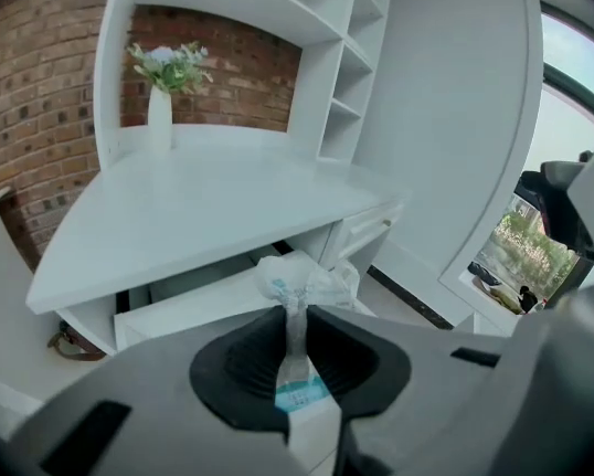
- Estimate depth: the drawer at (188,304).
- Approximately 0.227 m
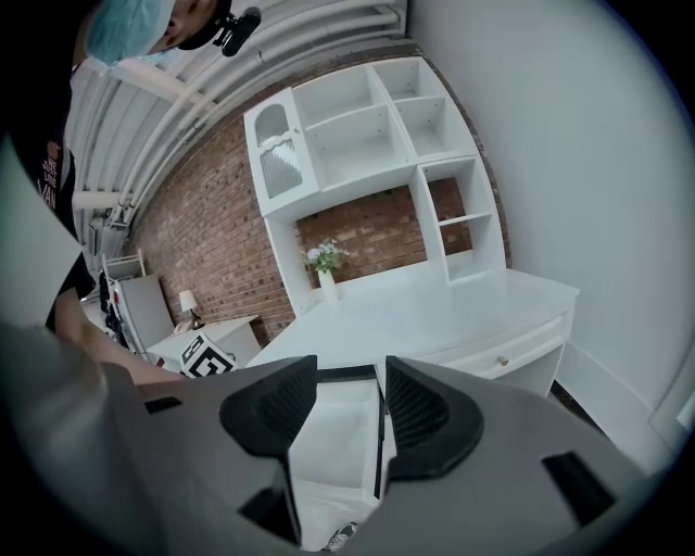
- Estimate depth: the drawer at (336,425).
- Approximately 0.377 m
